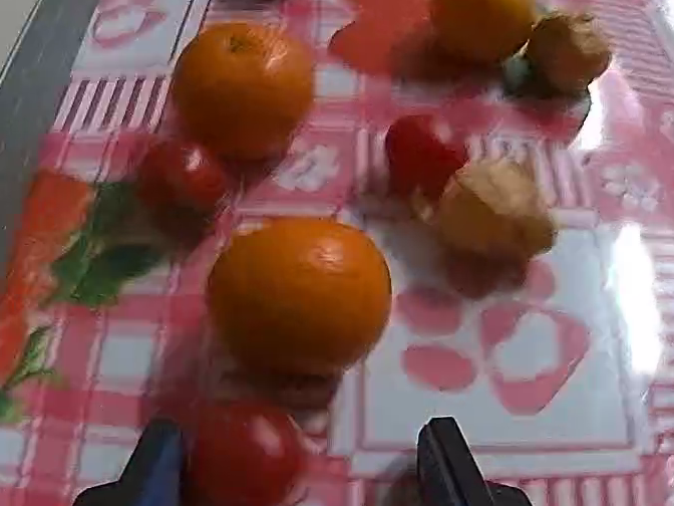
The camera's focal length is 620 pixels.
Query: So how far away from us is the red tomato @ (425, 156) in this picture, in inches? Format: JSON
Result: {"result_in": 5.9}
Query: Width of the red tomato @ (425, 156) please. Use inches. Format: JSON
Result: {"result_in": 0.8}
